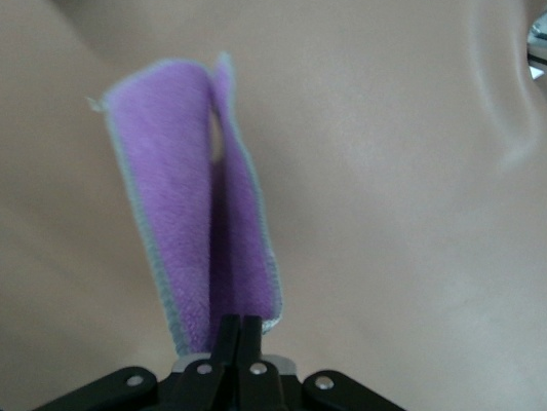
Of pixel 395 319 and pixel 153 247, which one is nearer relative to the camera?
pixel 153 247

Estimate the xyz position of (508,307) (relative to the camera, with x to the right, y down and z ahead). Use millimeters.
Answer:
(509, 221, 867)

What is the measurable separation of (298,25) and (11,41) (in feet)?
1.122

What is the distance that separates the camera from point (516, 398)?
1.088 m

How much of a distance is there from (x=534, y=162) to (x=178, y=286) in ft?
2.285

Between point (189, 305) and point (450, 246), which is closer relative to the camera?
point (189, 305)

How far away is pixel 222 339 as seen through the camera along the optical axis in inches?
5.48

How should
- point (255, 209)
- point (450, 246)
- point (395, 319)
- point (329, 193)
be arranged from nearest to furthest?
point (255, 209), point (329, 193), point (450, 246), point (395, 319)

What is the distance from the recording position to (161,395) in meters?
0.111

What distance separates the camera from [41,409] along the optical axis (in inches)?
3.82

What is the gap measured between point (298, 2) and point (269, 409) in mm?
488

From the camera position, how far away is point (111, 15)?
18.04 inches

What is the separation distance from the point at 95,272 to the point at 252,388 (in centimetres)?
61.9

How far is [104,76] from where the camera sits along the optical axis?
49.2 cm

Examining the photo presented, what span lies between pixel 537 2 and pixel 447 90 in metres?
0.148

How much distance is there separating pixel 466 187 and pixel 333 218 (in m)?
0.232

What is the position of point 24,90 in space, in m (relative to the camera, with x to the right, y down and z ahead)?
(-0.312, -0.143, 0.487)

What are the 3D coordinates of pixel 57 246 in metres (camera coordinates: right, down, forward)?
(-0.338, 0.064, 0.614)

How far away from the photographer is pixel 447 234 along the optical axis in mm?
723

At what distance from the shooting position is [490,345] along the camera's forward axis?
93.4cm

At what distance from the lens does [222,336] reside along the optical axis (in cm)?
14.1

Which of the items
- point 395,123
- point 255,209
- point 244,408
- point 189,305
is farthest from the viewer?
point 395,123

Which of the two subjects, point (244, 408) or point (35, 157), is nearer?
point (244, 408)
